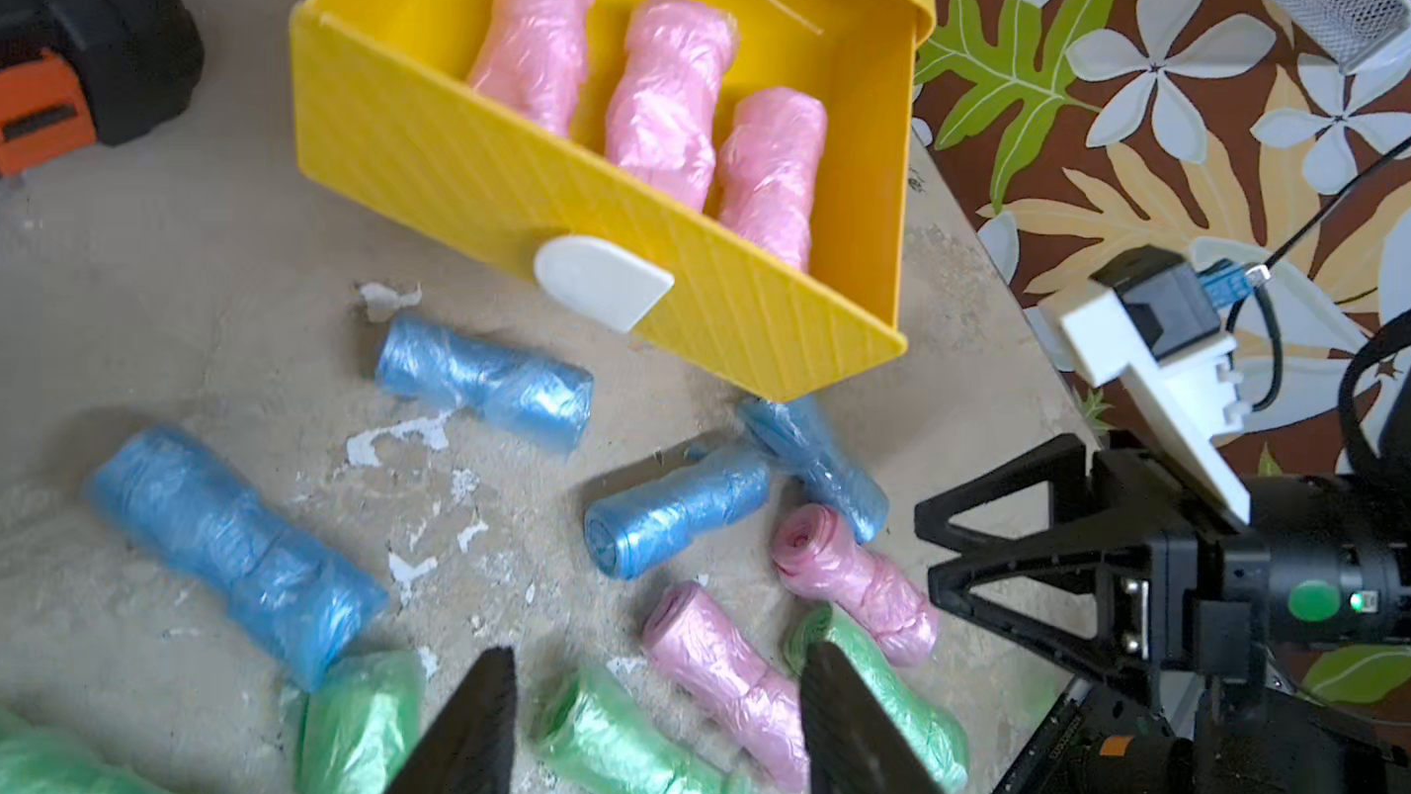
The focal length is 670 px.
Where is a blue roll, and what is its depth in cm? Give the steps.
Location: (302, 599)
Endpoints: (123, 446), (349, 642)
Size in pixels = √((349 - 123)² + (642 - 446)²) = 299 px
Physical size ≈ 10.5 cm
Distance from the camera = focal length × physical size / size in pixels = 670 × 10.5 / 299 = 23.5 cm
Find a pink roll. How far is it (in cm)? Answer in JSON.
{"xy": [698, 649], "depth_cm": 31.7}
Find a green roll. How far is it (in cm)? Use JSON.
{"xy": [651, 780], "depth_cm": 28.4}
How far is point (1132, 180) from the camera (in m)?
0.606
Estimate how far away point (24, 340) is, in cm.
26.7
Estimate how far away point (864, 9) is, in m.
0.294
